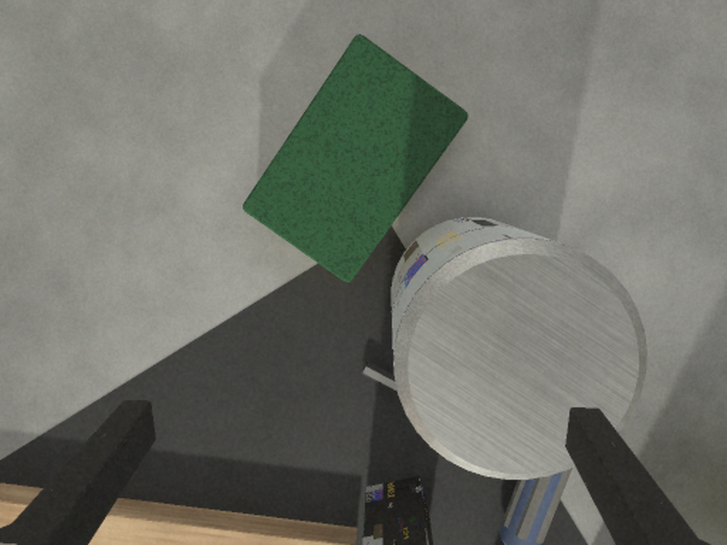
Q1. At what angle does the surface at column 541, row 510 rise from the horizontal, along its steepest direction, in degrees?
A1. 7

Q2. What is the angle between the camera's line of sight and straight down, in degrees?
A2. 9

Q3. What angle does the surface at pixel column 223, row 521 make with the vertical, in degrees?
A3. 1

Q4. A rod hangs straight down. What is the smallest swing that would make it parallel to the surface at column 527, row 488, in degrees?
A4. 37

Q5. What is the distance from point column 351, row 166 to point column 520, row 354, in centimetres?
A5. 11.3

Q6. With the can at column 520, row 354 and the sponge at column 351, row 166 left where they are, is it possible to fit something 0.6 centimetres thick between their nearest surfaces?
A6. Yep.

